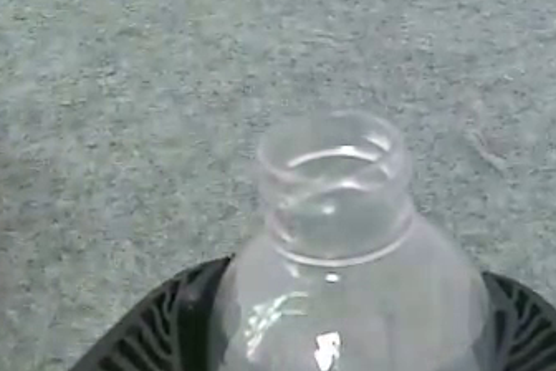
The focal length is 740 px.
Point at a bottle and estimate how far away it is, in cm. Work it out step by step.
Position in the image: (349, 338)
Edges: (212, 320), (488, 320)
Apparent span = 488 - 212 = 276 px
Physical span ≈ 4.2 cm
Depth = focal length * physical span / apparent span = 740 * 4.2 / 276 = 11.3 cm
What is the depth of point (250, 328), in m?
0.110
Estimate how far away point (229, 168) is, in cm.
29.7
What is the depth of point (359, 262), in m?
0.109
